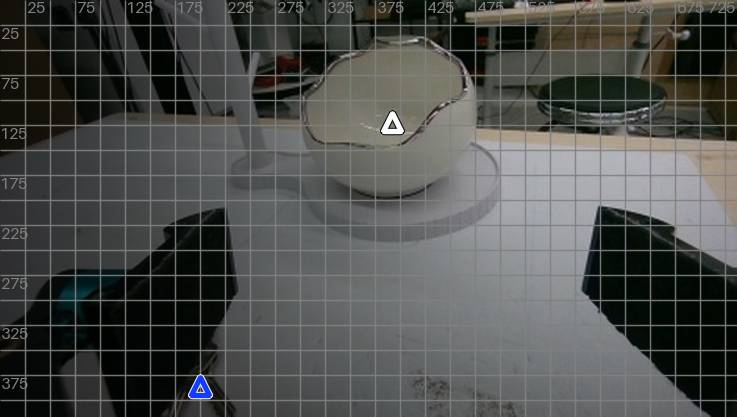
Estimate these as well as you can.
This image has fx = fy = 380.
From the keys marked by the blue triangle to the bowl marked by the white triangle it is 25 cm.
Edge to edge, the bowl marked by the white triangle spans 13 cm.
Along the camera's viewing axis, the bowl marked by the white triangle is 34 cm out.
